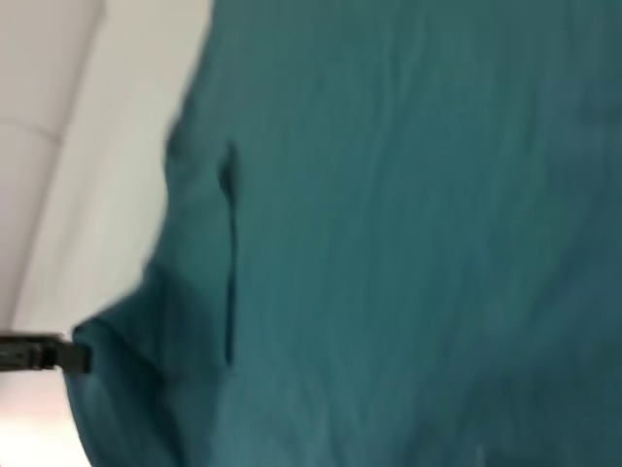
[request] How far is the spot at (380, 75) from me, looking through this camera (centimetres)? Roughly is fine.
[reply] 38 cm.
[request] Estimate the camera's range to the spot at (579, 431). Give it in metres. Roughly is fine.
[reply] 0.24 m.
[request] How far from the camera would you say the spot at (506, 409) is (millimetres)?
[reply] 265 mm.
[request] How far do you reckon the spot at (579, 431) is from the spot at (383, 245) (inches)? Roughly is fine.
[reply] 6 in.
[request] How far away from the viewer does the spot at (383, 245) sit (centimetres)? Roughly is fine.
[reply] 34 cm.
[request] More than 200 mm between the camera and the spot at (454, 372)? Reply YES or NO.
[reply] YES.
